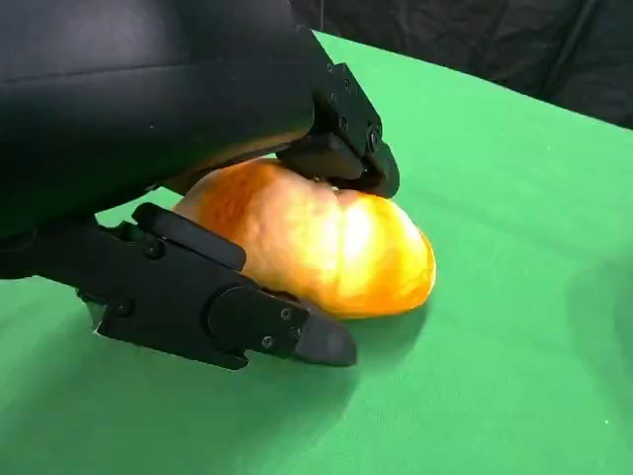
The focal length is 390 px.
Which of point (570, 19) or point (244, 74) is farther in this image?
point (570, 19)

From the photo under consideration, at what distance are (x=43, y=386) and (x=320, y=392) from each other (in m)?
0.09

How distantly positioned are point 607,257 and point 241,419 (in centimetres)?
20.6

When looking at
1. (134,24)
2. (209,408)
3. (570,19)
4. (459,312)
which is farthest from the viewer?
(570,19)

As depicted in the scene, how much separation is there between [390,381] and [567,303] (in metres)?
0.10

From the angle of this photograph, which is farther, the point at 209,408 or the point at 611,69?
the point at 611,69

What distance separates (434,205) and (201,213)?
0.491 ft

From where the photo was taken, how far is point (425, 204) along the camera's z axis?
0.23 m

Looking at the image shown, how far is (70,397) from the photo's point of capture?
0.420 feet

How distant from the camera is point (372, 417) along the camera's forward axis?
0.13 meters

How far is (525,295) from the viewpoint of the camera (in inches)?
7.18

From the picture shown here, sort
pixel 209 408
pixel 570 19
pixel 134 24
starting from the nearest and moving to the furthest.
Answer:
pixel 134 24 → pixel 209 408 → pixel 570 19

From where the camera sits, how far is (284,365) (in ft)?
0.47

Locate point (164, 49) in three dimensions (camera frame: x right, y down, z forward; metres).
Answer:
(-0.026, -0.031, 0.063)

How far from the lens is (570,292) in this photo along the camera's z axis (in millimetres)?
187

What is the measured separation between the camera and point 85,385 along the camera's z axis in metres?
0.13

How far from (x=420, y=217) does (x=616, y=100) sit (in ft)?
2.52

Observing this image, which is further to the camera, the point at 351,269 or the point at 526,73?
the point at 526,73

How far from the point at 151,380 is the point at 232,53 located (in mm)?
112

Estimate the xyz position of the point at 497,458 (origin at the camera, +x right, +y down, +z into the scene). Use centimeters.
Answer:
(5.7, 7.2, 12.5)

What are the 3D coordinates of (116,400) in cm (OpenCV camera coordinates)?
(-6.8, 5.4, 12.9)

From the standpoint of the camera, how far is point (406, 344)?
0.509 ft

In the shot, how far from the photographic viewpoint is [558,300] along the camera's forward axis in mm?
182
